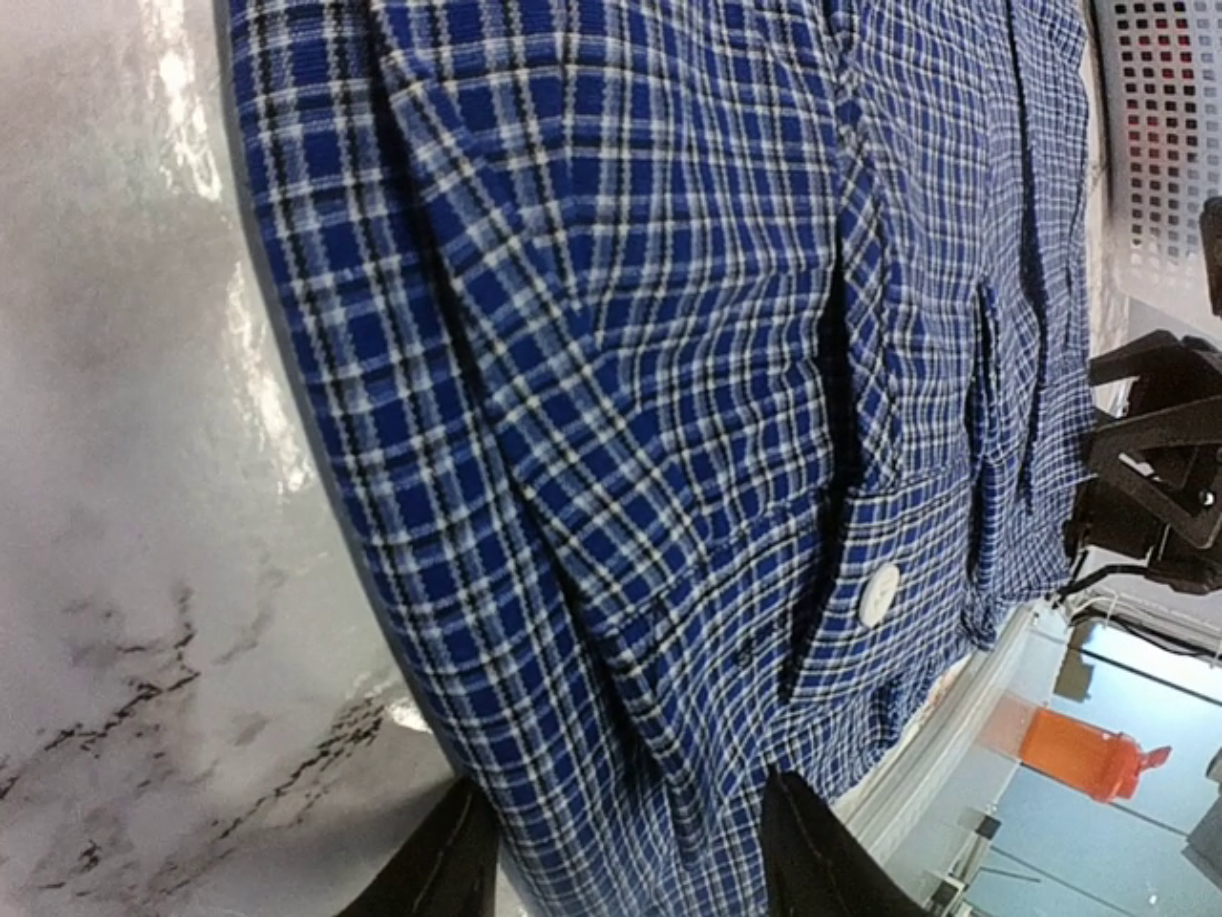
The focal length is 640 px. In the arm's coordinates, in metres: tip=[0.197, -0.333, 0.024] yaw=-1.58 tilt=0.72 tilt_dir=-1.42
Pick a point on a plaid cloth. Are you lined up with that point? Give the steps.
Plaid cloth: pixel (680, 300)
Where the gripper would land if lowered vertically: (609, 790)
Error right in the image ≈ 0.013 m
Error up in the image ≈ 0.075 m
Image right, in the arm's axes = (cos(yaw), sin(yaw)) = (cos(-1.58), sin(-1.58)) = (-0.009, -1.000)
Image up, in the arm's axes = (-sin(yaw), cos(yaw)) = (1.000, -0.009)
Move = error right × image right + error up × image up = 0.013 × (-0.009, -1.000) + 0.075 × (1.000, -0.009) = (0.075, -0.014) m
Goal = tip + move = (0.197, -0.333) + (0.075, -0.014) = (0.272, -0.347) m
Length of the move = √(0.075² + (-0.014)²) = 0.076 m
Lined up (within 0.02 m)? 0.076 ≥ 0.02, so no
